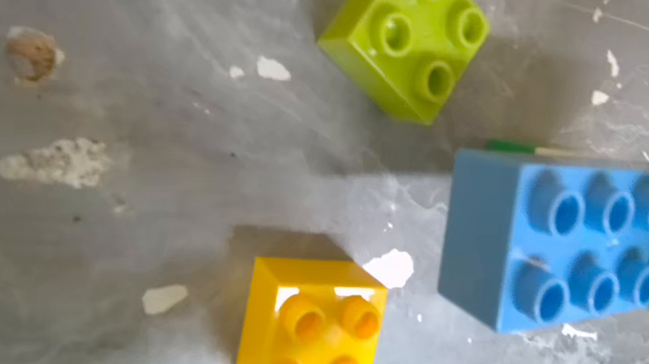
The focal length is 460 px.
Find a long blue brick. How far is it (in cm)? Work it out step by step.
Pixel: (550, 229)
Edges: (548, 325), (568, 165)
Apparent span = √((568 − 548)² + (325 − 165)²) = 161 px
Physical span ≈ 3.0 cm
Distance from the camera = focal length × physical span / apparent span = 460 × 3.0 / 161 = 8.6 cm
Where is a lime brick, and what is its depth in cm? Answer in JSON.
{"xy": [408, 31], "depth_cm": 10.8}
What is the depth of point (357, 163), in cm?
13.4
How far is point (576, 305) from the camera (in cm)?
9.5
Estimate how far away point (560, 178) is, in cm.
8.9
